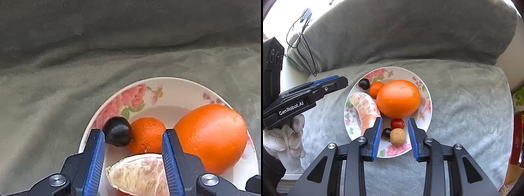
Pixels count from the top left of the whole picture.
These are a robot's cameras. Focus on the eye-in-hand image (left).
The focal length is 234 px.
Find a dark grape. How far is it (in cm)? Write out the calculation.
Location: (117, 132)
Edge pixels: (113, 117), (121, 147)
Size in pixels = sqrt((121 - 113)^2 + (147 - 117)^2) = 31 px
Actual size ≈ 2.5 cm
Depth = focal length * actual size / size in pixels = 234 * 2.5 / 31 = 18.9 cm
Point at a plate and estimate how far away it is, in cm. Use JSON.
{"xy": [176, 85], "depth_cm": 22.6}
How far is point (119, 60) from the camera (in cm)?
25.9
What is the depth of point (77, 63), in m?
0.25
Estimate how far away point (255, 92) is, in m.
0.29
